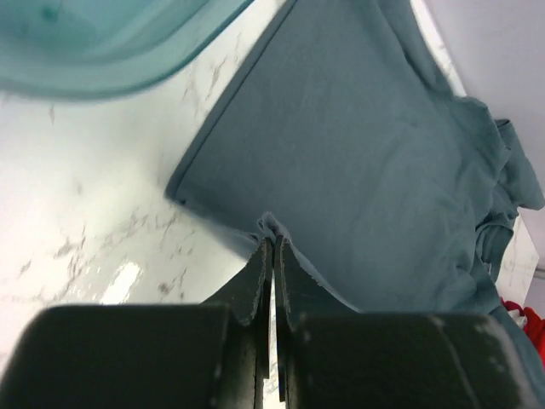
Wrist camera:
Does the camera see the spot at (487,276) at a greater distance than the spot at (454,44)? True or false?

true

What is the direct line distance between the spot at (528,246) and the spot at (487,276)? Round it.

12 in

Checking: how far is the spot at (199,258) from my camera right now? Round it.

10 in

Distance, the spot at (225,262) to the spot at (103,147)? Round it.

5 in

